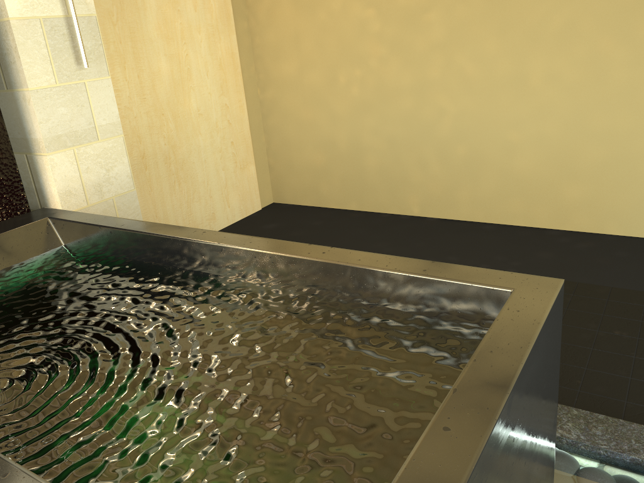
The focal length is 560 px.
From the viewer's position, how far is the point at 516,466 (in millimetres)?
1061

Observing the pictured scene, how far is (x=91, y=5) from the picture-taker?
9.25 feet

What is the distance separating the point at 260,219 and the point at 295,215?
280 millimetres

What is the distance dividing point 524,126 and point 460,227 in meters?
0.77

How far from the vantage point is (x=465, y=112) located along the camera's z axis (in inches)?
143

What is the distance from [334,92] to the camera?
13.5 feet

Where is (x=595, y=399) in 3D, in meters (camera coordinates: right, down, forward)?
(0.99, 0.60, 2.03)

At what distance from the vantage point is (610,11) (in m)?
3.02

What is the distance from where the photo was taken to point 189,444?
1.08 m

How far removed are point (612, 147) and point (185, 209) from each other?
109 inches

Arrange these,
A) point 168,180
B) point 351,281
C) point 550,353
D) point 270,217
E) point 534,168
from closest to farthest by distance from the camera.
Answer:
point 550,353, point 351,281, point 534,168, point 168,180, point 270,217

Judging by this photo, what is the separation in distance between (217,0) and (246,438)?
11.9ft

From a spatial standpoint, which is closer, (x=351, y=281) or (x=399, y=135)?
(x=351, y=281)

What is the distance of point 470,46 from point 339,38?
944mm

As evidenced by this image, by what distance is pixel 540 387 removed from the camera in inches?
47.1

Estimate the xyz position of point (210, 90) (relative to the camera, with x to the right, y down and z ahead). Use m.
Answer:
(-0.80, -1.03, 4.03)

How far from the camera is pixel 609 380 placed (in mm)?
2120

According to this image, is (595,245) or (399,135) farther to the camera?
(399,135)

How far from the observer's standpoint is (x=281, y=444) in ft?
3.44

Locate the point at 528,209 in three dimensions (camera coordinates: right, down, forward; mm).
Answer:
(1346, -156, 3634)

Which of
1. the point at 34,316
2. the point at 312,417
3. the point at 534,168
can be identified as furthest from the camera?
the point at 534,168

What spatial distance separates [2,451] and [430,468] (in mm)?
862

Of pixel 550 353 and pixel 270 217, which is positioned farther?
pixel 270 217
